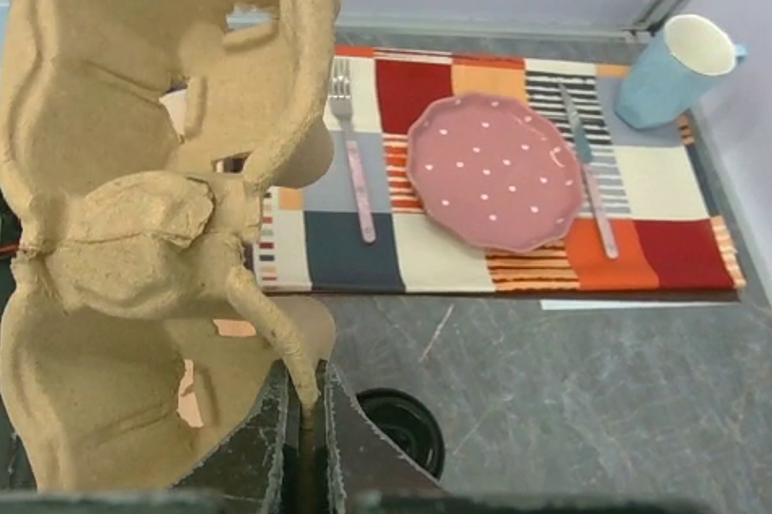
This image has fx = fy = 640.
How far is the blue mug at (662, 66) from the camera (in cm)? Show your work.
True size ≈ 7.4 cm
Edges: (644, 51), (697, 96)
Size in the image = √((697 − 644)² + (96 − 51)²) = 70 px
Depth = focal length × true size / size in the image = 640 × 7.4 / 70 = 67.7 cm
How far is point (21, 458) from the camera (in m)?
0.503
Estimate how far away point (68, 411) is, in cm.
16.7
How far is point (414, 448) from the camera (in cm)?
45.8
